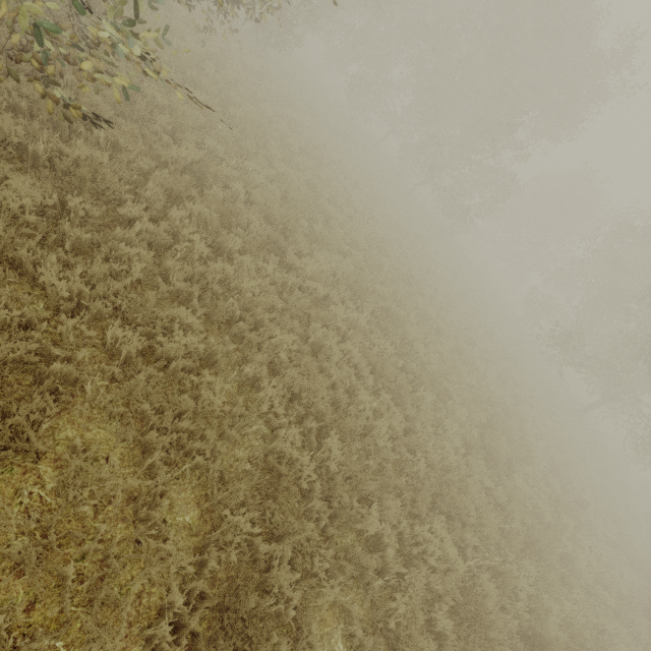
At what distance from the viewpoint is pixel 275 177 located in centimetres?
1005

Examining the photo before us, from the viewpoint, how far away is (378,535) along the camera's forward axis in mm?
5043

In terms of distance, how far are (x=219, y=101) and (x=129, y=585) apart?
12247 mm

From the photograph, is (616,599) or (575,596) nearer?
(575,596)

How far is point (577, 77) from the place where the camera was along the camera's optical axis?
18.2m

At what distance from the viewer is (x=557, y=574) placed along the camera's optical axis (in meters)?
7.50

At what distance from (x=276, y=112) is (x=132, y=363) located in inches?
573

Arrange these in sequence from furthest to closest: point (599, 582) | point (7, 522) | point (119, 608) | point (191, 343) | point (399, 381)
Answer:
point (599, 582) → point (399, 381) → point (191, 343) → point (119, 608) → point (7, 522)

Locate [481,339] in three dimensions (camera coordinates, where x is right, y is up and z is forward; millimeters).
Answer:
(7379, -649, 15383)

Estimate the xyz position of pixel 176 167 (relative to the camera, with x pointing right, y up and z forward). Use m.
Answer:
(-3.25, 3.45, 7.09)

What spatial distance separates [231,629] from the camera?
10.4ft

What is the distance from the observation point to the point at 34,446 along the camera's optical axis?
123 inches

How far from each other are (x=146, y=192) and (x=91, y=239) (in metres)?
1.49

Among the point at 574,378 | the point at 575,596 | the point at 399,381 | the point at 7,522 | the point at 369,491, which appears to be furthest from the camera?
the point at 574,378

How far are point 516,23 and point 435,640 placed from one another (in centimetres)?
2887

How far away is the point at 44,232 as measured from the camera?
436cm

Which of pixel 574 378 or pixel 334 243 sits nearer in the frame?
pixel 334 243

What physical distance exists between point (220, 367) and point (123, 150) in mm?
4653

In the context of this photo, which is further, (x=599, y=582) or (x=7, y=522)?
(x=599, y=582)

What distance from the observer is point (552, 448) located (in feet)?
43.7
